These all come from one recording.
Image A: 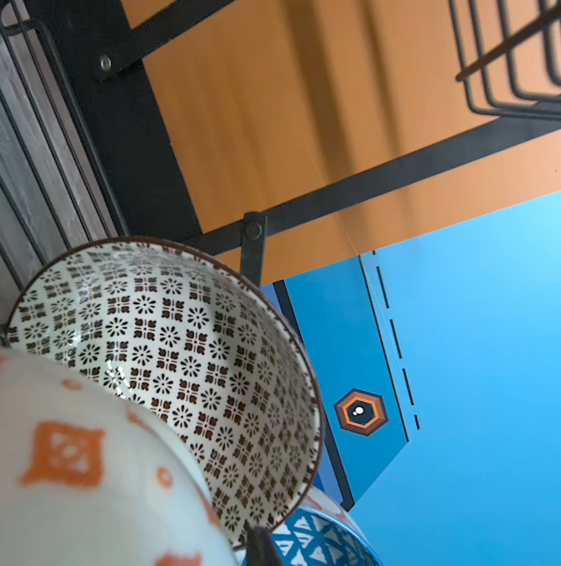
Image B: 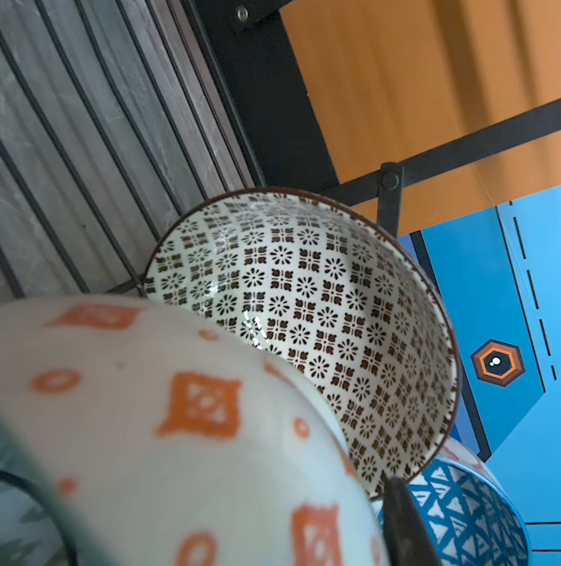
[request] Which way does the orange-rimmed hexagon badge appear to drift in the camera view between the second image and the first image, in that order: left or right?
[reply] Left.
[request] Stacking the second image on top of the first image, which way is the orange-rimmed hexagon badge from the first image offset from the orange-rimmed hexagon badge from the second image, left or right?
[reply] Left.
